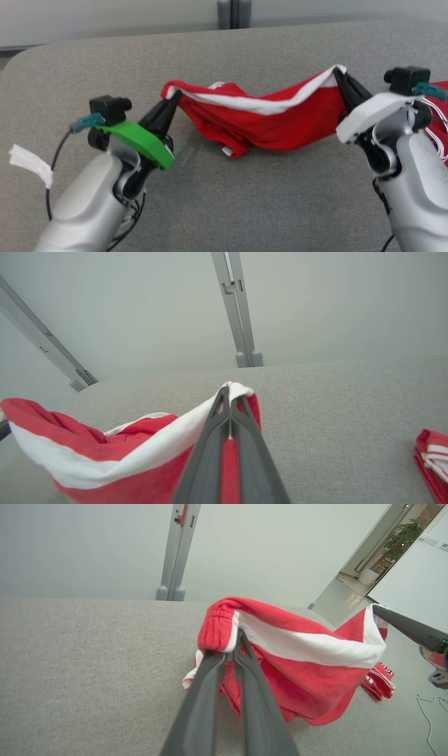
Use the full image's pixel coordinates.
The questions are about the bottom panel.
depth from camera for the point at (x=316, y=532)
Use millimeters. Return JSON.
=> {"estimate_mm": 778}
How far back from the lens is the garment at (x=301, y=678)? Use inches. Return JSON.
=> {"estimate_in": 5.1}
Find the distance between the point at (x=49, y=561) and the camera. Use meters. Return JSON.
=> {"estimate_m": 0.455}
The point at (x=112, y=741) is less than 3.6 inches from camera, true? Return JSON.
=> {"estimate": false}
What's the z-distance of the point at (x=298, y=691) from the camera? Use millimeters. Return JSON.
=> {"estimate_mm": 144}
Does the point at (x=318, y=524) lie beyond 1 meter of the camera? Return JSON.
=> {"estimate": false}
